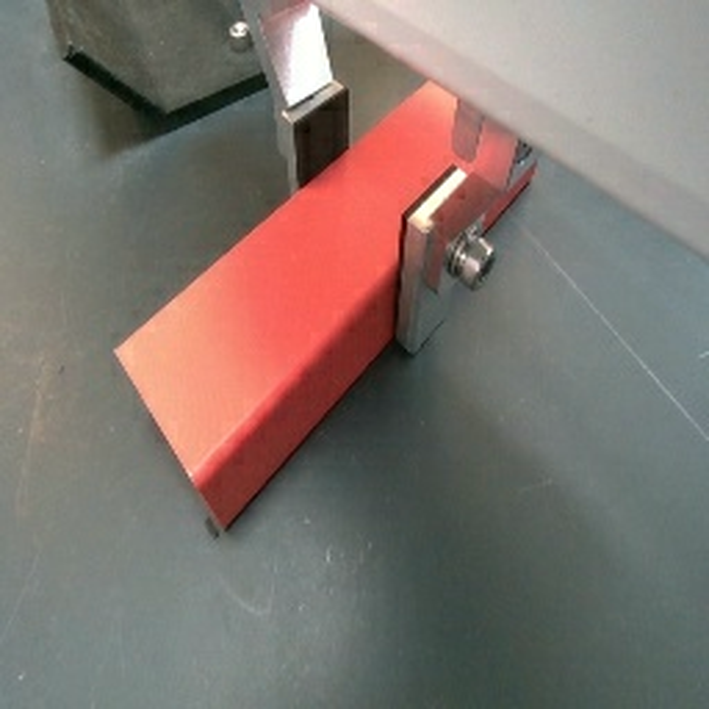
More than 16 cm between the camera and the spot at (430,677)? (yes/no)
No.
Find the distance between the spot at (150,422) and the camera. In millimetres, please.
Around 132 mm.
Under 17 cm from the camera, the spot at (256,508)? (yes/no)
Yes.
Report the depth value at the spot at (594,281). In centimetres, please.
Around 14.9 cm.
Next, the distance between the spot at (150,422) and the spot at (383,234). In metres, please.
Around 0.085 m.
